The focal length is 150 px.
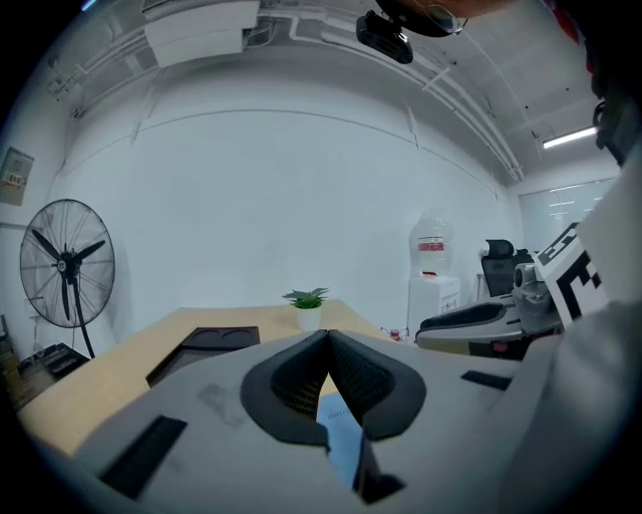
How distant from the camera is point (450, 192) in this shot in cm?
129.1

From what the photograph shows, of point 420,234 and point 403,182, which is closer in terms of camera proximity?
point 420,234

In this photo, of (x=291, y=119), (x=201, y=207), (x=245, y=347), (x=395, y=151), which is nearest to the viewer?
(x=245, y=347)

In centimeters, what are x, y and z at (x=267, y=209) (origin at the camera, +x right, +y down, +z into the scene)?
(-32.9, -27.2, 82.3)

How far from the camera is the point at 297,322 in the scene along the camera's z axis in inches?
23.96

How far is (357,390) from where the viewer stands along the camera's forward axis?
65 millimetres

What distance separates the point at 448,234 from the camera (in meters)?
0.889

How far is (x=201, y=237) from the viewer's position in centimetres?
72.0

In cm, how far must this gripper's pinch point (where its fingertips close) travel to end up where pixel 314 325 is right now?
48.0

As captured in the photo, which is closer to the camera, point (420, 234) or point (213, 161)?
point (213, 161)

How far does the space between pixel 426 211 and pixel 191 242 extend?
1565 millimetres

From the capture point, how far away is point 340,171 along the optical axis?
3.104ft

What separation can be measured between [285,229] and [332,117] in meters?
0.972

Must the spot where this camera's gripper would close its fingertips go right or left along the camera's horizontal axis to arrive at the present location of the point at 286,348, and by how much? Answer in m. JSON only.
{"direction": "left", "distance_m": 0.029}

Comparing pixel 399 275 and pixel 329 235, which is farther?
pixel 399 275

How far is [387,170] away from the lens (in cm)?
105.4

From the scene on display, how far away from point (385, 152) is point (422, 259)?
91.4cm

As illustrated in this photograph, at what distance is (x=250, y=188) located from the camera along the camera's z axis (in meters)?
0.794

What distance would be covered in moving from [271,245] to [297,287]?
28.8 cm

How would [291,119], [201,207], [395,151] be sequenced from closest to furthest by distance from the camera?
1. [201,207]
2. [291,119]
3. [395,151]

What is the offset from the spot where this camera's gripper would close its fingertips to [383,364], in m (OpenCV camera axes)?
(0.018, -0.006, -0.055)

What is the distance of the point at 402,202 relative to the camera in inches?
42.79

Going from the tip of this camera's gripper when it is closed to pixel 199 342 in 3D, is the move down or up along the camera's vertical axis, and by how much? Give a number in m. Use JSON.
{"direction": "down", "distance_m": 0.167}

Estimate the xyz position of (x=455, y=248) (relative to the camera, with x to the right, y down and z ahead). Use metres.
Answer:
(1.378, -0.083, 1.297)

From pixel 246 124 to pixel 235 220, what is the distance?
69.2 cm

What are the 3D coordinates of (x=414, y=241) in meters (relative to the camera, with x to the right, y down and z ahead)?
(0.698, -0.116, 1.068)

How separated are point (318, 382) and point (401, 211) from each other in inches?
49.04
